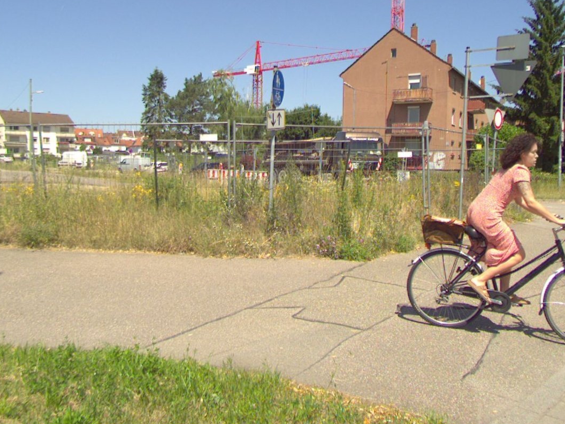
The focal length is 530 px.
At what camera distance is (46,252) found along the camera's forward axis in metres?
7.68

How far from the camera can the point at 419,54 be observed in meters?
46.5

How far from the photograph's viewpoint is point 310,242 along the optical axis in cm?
812

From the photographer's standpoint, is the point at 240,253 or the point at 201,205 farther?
the point at 201,205

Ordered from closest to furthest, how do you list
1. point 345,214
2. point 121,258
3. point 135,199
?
point 121,258 < point 345,214 < point 135,199

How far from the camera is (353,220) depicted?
8322mm

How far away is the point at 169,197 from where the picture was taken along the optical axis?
9.52 m

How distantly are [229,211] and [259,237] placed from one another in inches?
30.8

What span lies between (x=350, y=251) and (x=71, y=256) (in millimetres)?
3985

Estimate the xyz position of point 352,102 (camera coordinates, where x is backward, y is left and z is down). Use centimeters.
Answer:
(-4955, -642, -979)

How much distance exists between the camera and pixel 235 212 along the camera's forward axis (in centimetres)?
874

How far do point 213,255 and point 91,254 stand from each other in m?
1.79

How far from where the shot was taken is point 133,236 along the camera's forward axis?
7936mm

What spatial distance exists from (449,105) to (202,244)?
41.7 m

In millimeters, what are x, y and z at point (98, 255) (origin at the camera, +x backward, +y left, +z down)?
(-7496, 2653, 604)

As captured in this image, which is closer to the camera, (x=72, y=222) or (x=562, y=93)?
(x=72, y=222)

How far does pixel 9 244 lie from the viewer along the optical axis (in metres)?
7.89

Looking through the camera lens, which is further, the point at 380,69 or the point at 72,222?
the point at 380,69

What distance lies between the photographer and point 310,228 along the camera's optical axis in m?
8.79

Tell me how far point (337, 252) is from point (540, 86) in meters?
47.9

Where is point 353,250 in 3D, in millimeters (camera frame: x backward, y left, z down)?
(-7826, -994, 528)

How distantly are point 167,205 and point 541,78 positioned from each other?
1957 inches

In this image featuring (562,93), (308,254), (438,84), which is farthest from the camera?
(562,93)
